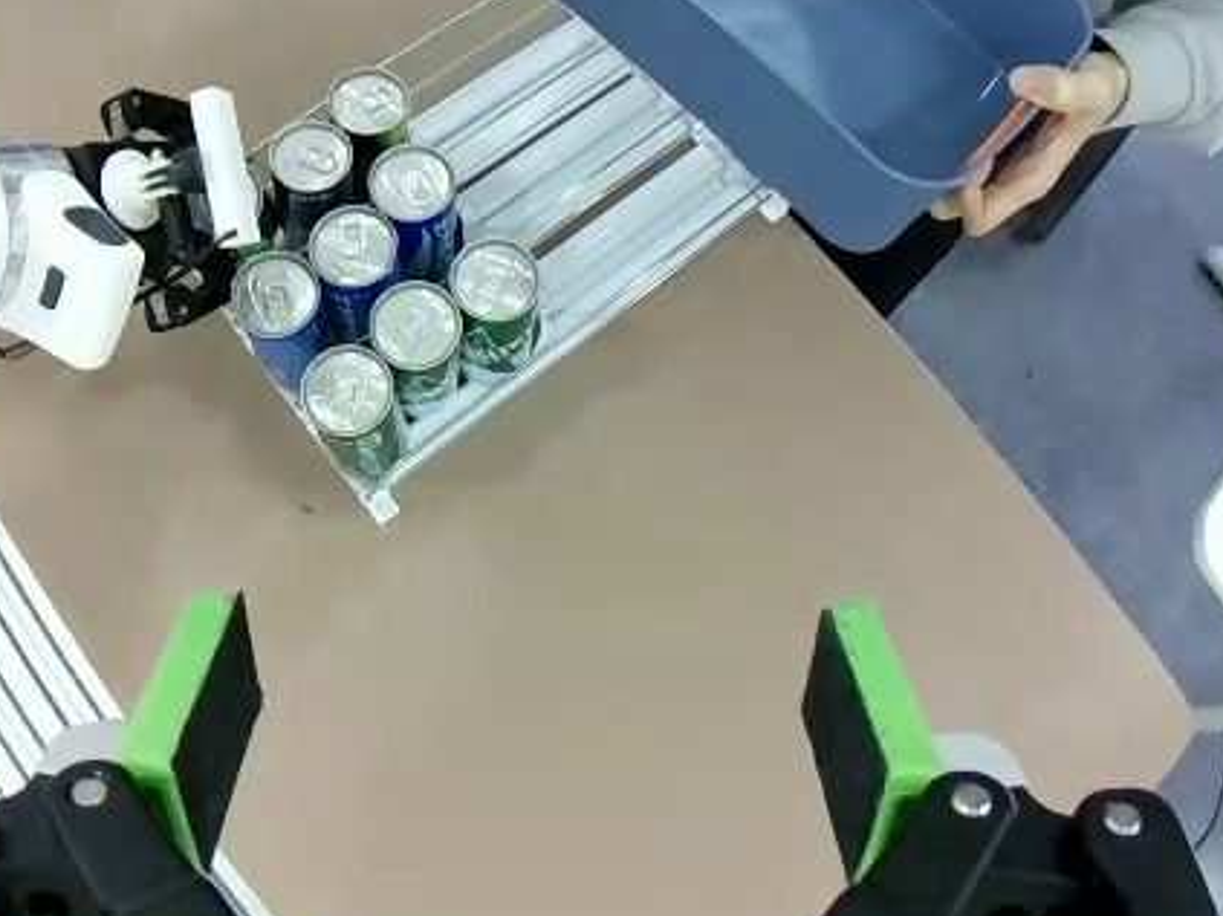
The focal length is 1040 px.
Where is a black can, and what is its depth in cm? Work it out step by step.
Position in the image: (313, 157)
Edges: (273, 186), (351, 186)
Apparent size = 351 - 273 = 78 px
Physical size ≈ 4.8 cm
Distance = focal length · physical size / apparent size = 1040 · 4.8 / 78 = 64.0 cm
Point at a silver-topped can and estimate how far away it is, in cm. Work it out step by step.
Position in the image: (351, 403)
Edges: (322, 435), (394, 392)
Apparent size = √((394 - 322)² + (435 - 392)²) = 84 px
Physical size ≈ 4.6 cm
Distance = focal length · physical size / apparent size = 1040 · 4.6 / 84 = 57.0 cm
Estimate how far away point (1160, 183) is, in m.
1.81
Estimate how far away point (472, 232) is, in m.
0.74
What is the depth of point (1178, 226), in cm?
178.5
